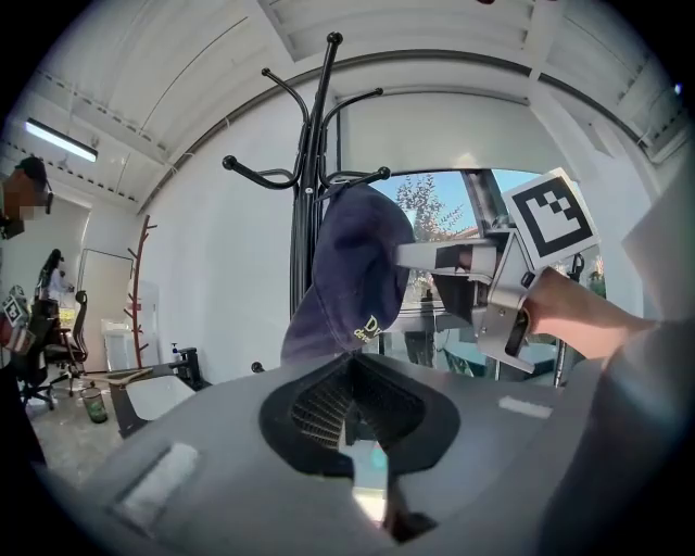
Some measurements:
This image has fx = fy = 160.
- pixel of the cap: (352, 273)
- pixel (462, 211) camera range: 659 millimeters
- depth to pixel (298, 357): 151 millimeters
